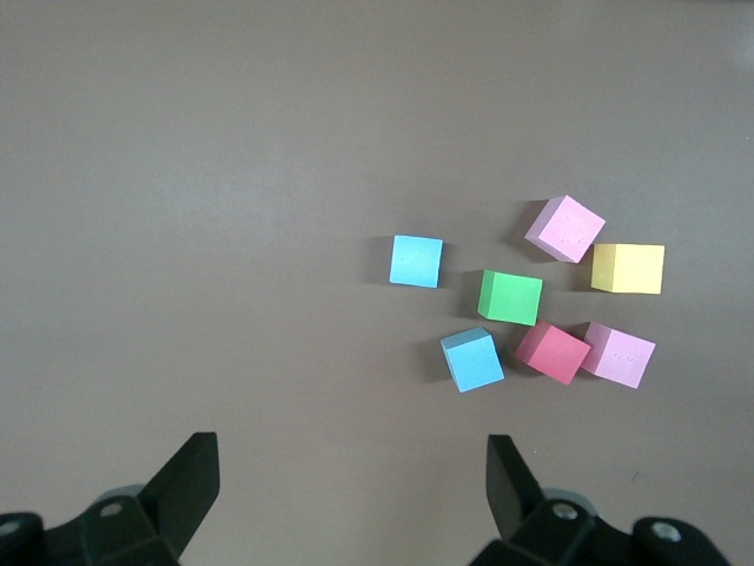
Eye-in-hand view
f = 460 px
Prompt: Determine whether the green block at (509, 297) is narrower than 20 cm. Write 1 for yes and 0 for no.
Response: 1

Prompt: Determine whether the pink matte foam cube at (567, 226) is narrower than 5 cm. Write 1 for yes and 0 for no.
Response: 0

